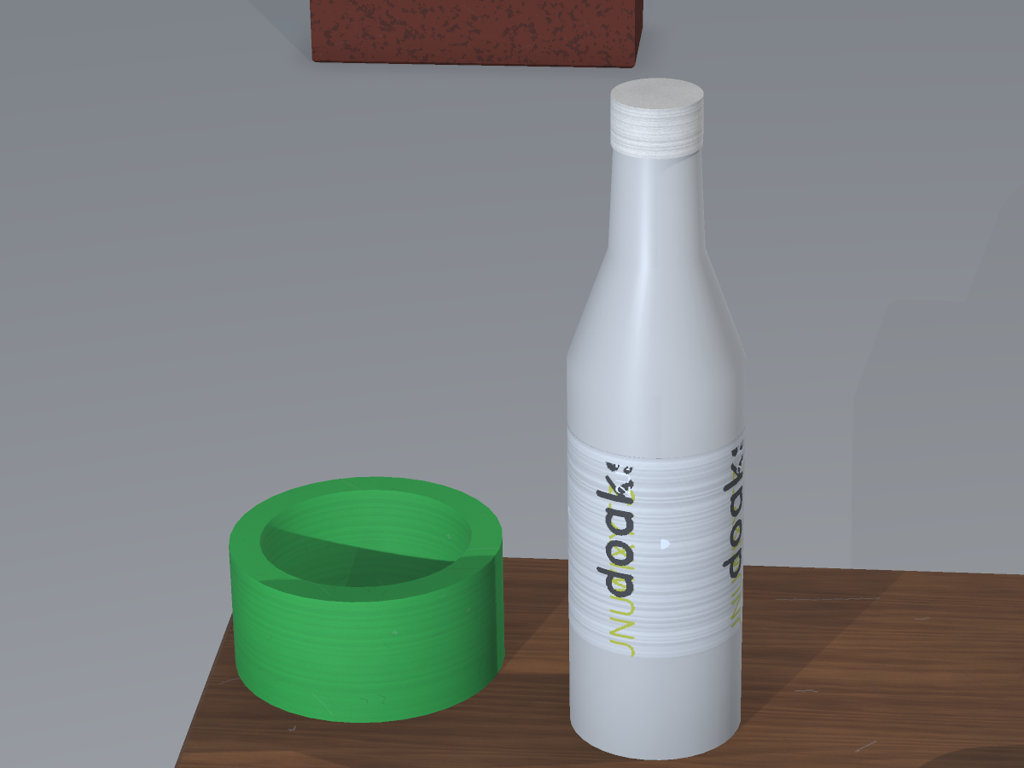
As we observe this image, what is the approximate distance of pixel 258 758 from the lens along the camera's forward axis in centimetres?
112.6

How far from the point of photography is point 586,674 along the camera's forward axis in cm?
112.1

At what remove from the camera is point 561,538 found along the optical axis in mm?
2778

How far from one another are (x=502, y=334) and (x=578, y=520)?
6.805 ft

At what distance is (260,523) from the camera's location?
1182mm

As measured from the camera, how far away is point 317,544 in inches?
47.56

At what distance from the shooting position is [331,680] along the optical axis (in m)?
1.140

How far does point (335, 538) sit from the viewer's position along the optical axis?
1211mm

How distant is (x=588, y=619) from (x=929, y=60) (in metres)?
2.857

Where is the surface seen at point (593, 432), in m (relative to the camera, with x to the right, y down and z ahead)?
(0.027, 0.016, 1.079)

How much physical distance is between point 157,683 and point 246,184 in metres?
1.086

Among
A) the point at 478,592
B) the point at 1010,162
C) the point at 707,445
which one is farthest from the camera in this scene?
the point at 1010,162

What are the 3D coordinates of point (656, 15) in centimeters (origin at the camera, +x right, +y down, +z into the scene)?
(18.0, -45.7, 405.9)

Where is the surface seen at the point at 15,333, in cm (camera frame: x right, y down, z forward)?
(-48.5, -5.0, 319.2)

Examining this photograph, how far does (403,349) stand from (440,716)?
2000mm

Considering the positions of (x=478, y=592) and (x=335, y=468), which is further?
(x=335, y=468)

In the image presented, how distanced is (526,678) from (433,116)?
2.600 m

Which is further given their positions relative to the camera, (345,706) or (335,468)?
(335,468)

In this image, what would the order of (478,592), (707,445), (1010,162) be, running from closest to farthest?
1. (707,445)
2. (478,592)
3. (1010,162)

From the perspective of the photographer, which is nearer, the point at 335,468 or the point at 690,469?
the point at 690,469

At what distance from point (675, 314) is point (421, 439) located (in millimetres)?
1905

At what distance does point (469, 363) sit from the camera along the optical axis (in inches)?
122.40

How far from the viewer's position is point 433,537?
1.205 m
